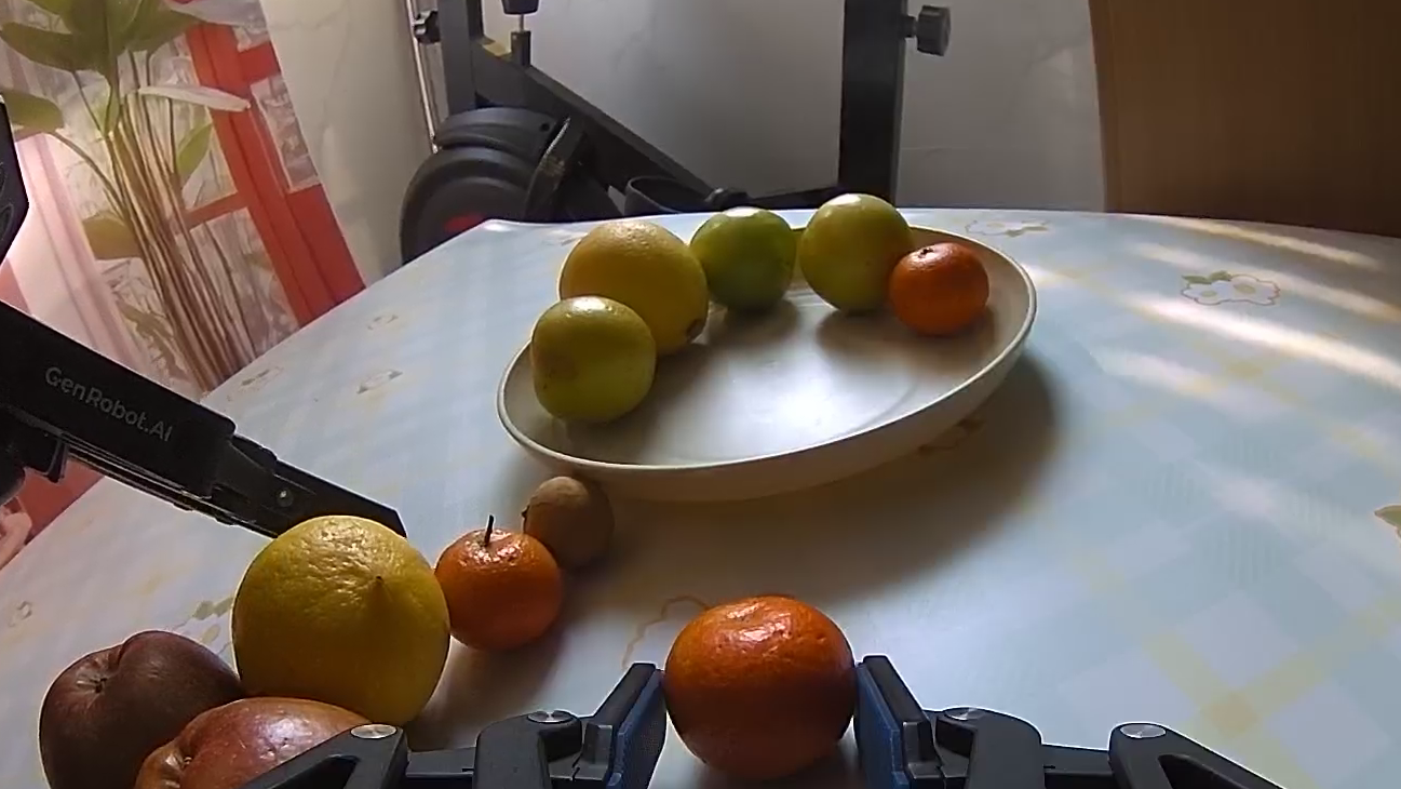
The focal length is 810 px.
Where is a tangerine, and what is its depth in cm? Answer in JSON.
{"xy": [762, 687], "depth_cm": 12.7}
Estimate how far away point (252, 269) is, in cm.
77.5
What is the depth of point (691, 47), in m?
1.087
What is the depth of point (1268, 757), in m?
0.133
